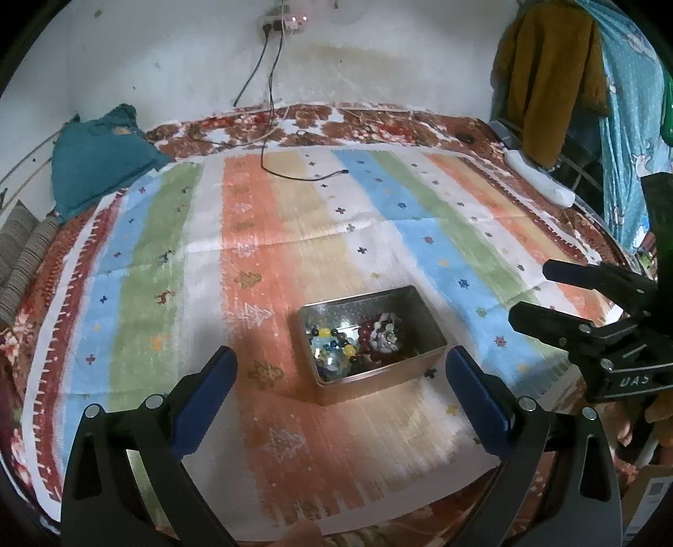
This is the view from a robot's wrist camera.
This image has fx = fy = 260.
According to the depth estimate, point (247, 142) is 71.5 cm from the camera.
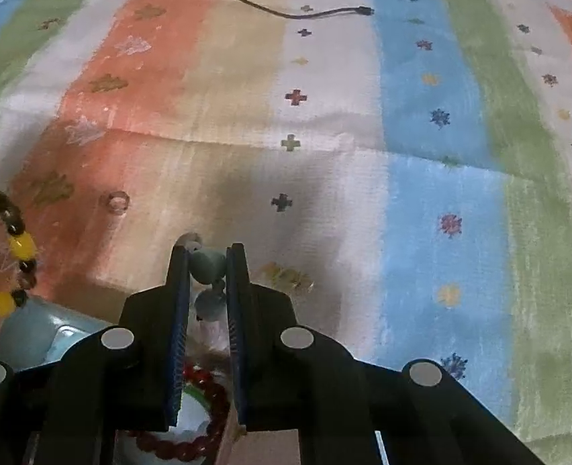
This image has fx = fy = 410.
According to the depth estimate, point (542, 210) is 33.4 cm from the camera.
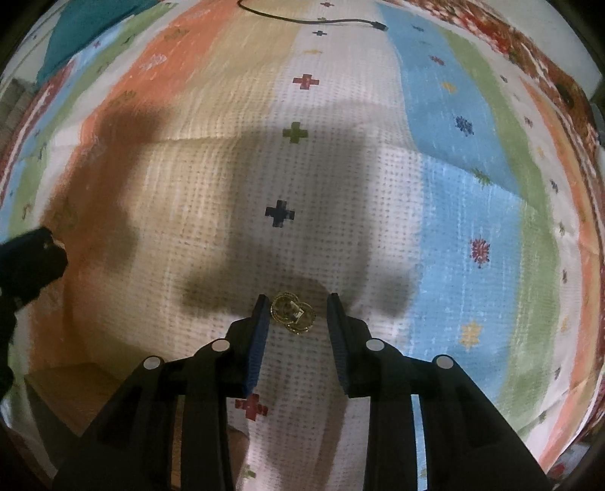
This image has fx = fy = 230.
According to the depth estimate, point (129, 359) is 10.7 cm from the camera.
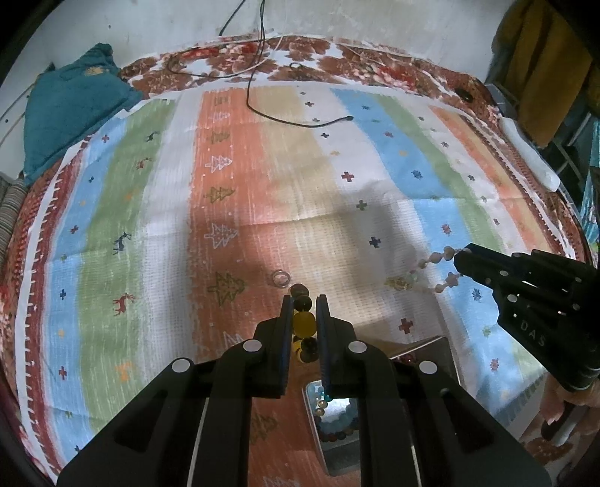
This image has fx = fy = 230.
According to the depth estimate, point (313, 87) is 48.3 cm from the camera.
